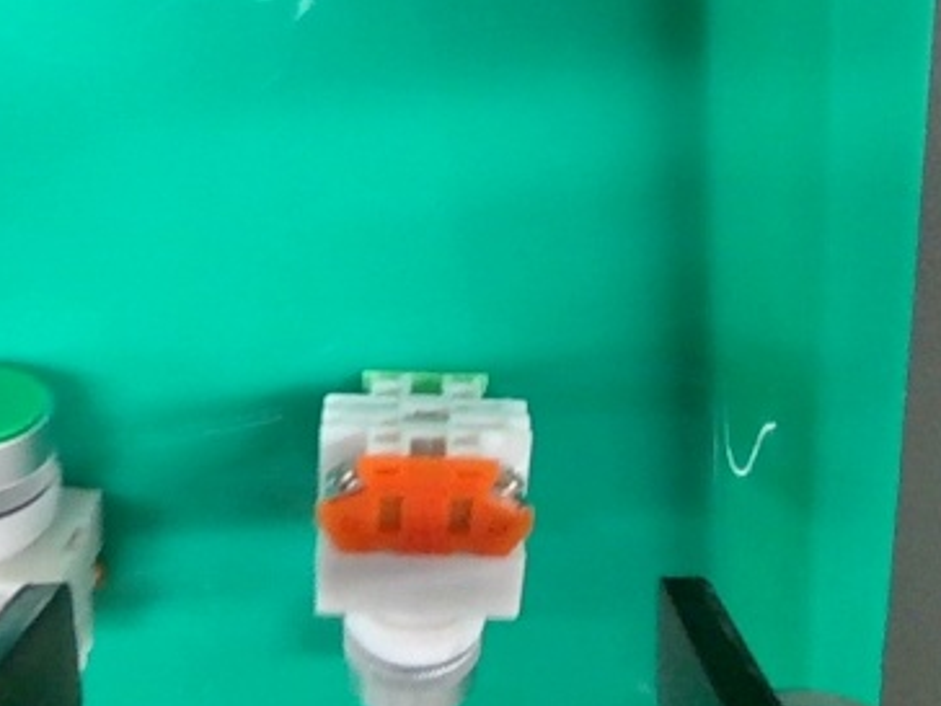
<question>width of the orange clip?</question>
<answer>Around 1.7 cm.</answer>
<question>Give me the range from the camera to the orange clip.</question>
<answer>Around 17.6 cm.</answer>
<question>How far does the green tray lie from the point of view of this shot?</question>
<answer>Around 16.8 cm.</answer>
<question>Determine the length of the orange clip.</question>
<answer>Around 3.6 cm.</answer>
